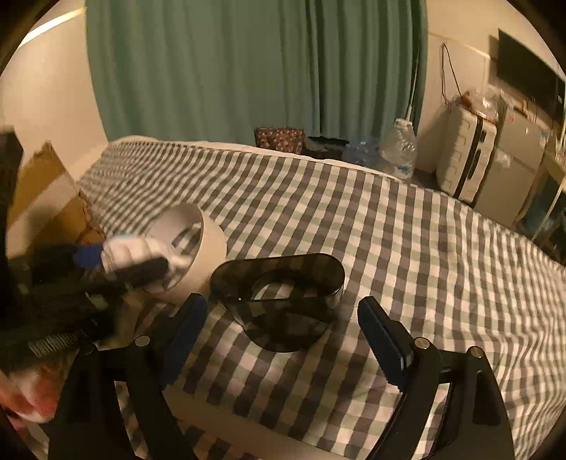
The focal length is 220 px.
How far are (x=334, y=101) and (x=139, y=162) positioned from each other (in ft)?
5.494

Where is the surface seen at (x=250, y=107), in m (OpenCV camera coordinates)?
(-0.185, -0.746, 1.088)

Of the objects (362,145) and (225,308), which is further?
(362,145)

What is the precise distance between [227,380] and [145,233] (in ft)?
0.579

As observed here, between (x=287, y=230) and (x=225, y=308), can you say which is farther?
(x=287, y=230)

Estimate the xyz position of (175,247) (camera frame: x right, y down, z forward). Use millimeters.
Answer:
(-102, 10, 189)

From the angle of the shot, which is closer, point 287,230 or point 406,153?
point 287,230

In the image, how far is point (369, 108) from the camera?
140.5cm

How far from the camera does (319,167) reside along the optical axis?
8.99 inches

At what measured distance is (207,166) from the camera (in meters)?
0.272

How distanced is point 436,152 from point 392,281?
1.696 meters

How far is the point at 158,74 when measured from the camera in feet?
1.783

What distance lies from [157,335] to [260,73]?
4.528 feet

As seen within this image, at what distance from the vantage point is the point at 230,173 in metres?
0.255

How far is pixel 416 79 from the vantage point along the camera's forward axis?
1.033 m

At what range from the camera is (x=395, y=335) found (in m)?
0.075

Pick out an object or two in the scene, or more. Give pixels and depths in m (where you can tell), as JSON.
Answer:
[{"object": "dark translucent oval container", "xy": [279, 283], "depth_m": 0.154}, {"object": "cloth", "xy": [389, 230], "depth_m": 0.174}, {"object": "patterned box", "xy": [279, 140], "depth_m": 1.361}, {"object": "white suitcase", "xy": [463, 156]}]

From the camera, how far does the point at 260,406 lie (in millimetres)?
99
